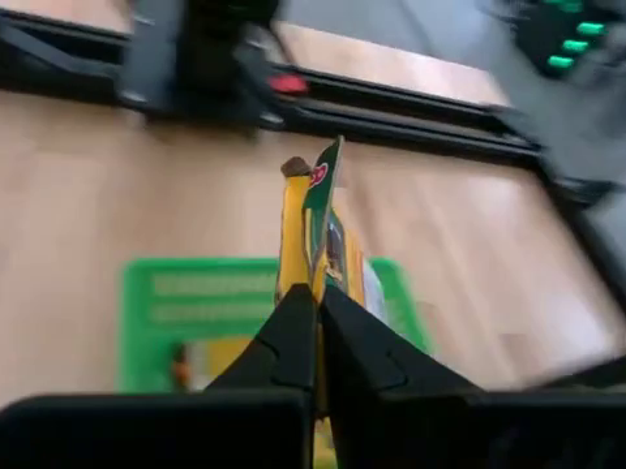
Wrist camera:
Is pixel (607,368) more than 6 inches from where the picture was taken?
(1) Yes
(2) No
1
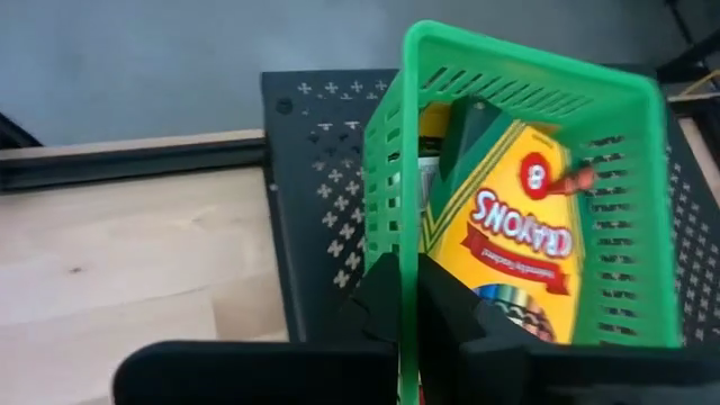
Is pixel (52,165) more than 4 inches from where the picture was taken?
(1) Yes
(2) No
1
